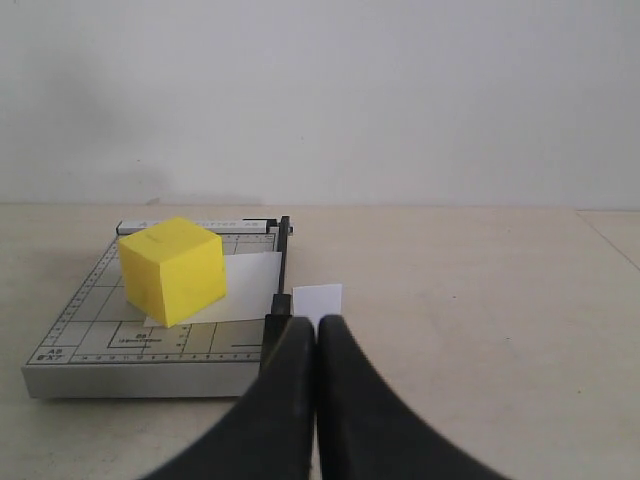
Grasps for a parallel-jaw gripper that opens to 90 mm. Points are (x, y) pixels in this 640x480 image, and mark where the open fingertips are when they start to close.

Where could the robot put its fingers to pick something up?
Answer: [[252, 330], [298, 339]]

